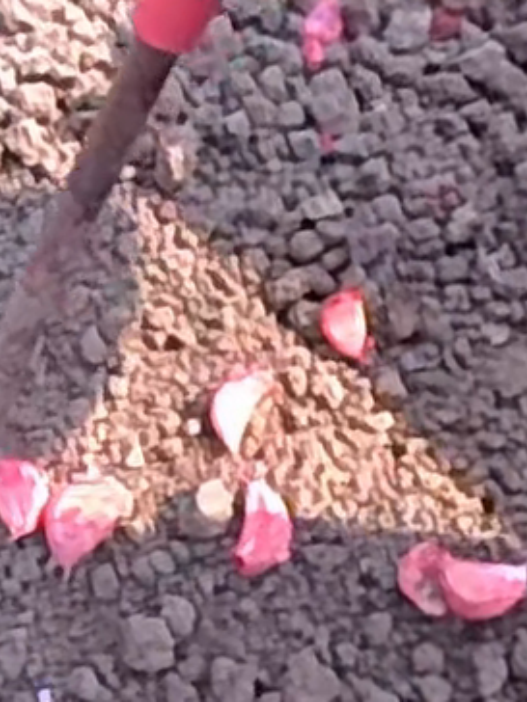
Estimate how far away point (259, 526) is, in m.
0.458
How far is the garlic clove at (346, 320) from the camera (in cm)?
50.1
